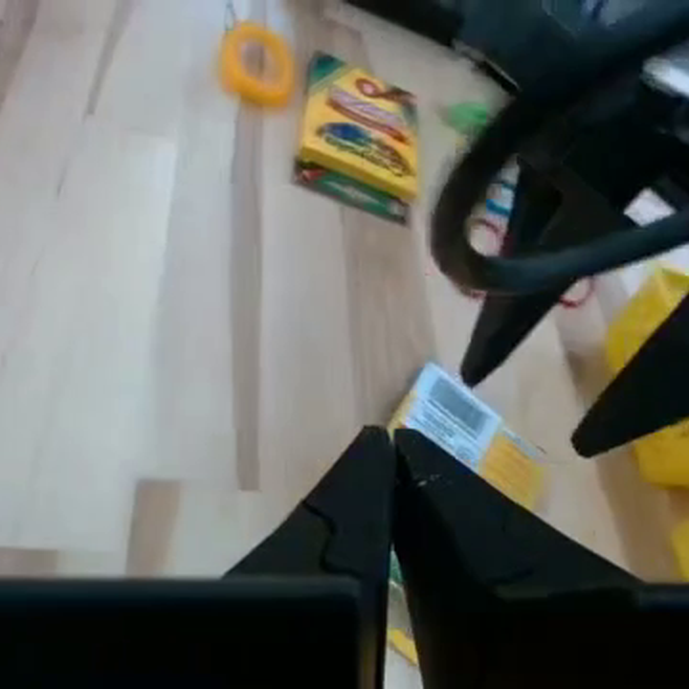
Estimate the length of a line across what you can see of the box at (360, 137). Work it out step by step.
Real size ≈ 7.1 cm
Endpoints: (304, 116), (418, 160)
Size in pixels = √((418 − 304)² + (160 − 116)²) = 122 px
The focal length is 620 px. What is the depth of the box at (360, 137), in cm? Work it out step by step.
Distance from the camera = focal length × real size / size in pixels = 620 × 7.1 / 122 = 36.1 cm
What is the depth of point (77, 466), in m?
0.204
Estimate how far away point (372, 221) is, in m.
0.332
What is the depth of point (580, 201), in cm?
15.4
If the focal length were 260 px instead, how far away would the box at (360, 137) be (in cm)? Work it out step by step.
Distance from the camera = focal length × real size / size in pixels = 260 × 7.1 / 122 = 15.1 cm
